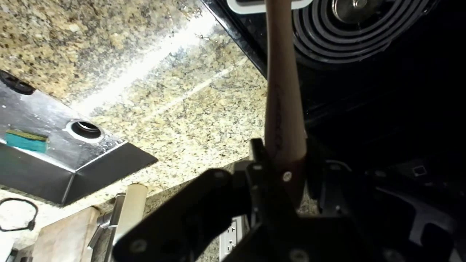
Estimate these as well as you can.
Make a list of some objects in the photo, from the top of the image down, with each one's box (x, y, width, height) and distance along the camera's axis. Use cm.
1. black electric stove: [203, 0, 263, 196], 45.2 cm
2. stainless steel sink: [0, 71, 157, 134], 99.7 cm
3. blue sponge: [5, 130, 42, 23], 87.5 cm
4. paper towel roll: [113, 184, 35, 61], 78.9 cm
5. metal faucet: [88, 193, 38, 69], 84.6 cm
6. wooden cutting board: [32, 207, 68, 55], 93.4 cm

